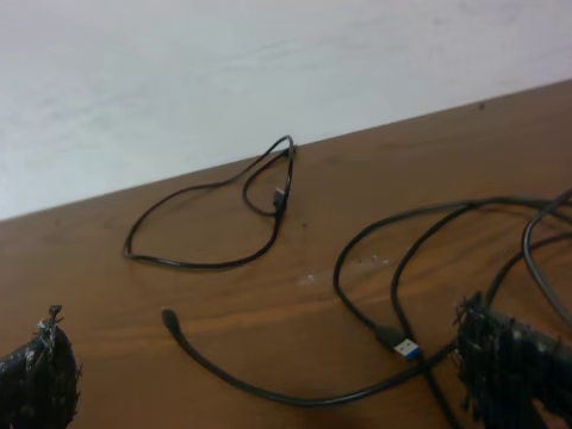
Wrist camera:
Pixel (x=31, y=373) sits 7.6 cm from the camera.
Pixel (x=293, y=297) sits 34.5 cm from the camera.
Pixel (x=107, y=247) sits 48.0 cm from the camera.
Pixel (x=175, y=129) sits 57.3 cm from the camera.
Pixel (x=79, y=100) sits 53.5 cm from the camera.
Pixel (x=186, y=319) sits 34.5 cm from the camera.
